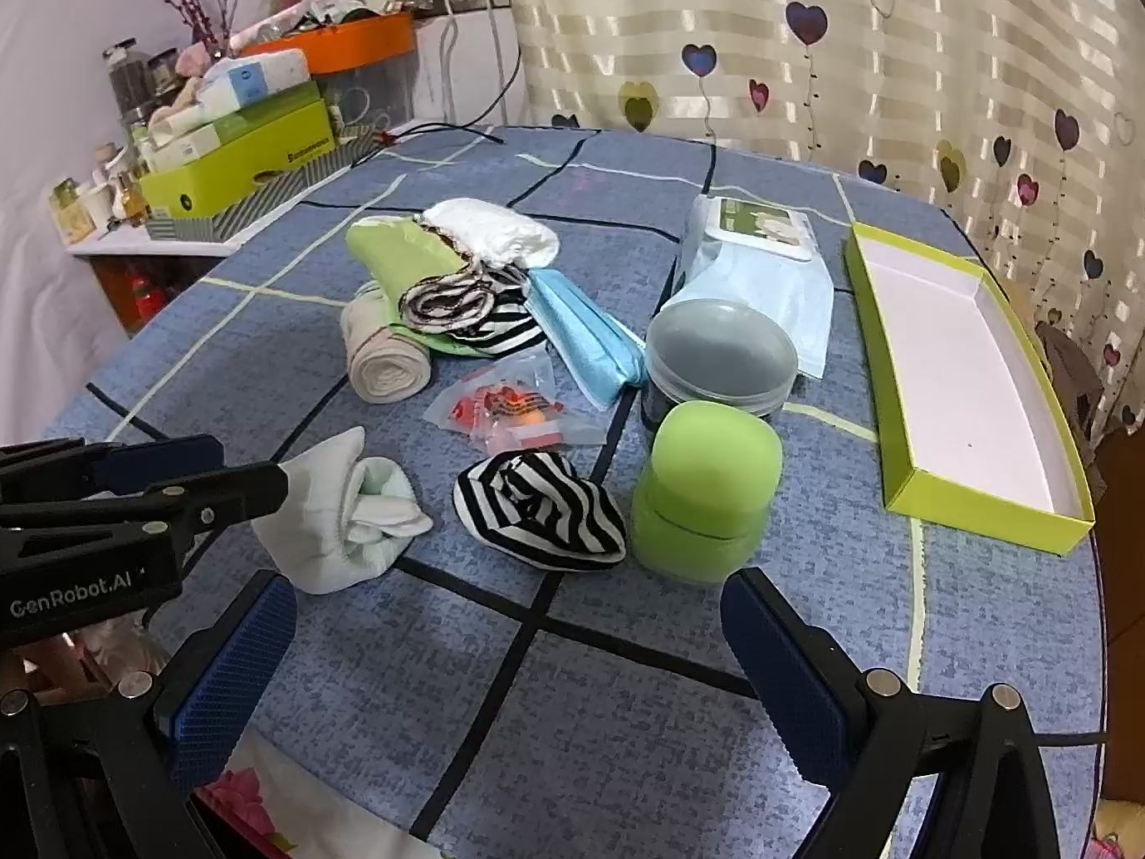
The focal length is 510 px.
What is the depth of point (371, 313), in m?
0.274
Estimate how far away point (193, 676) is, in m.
0.064
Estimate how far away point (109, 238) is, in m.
0.684
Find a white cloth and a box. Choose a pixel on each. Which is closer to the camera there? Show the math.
White cloth: pixel (348, 516), depth ≈ 19.2 cm
Box: pixel (205, 186), depth ≈ 51.3 cm
Depths: 19.2 < 51.3
Closer: white cloth
